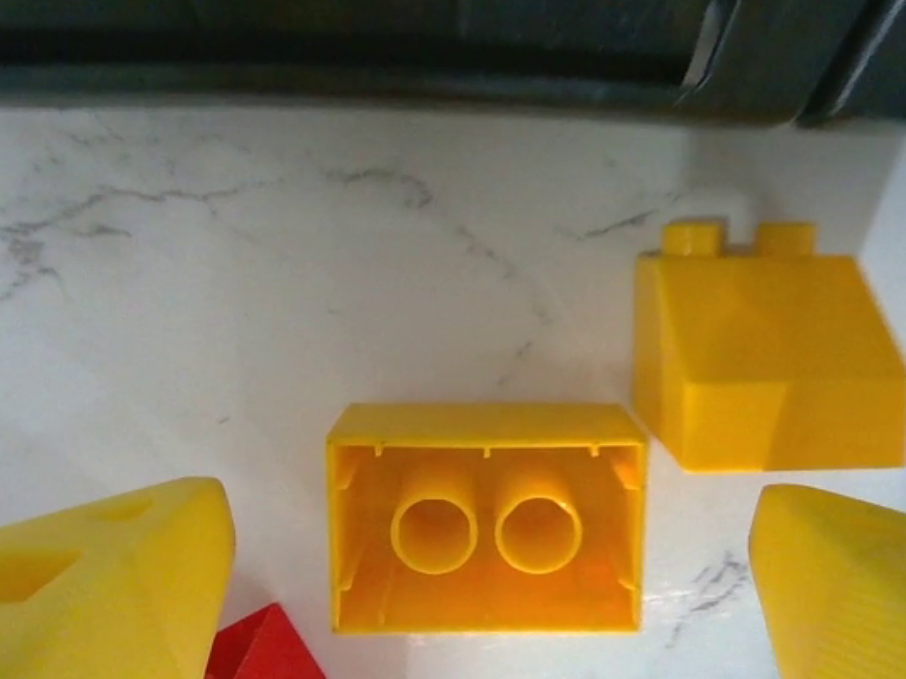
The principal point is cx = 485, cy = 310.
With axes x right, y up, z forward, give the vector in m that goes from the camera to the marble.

(-0.050, 0.002, 0.117)

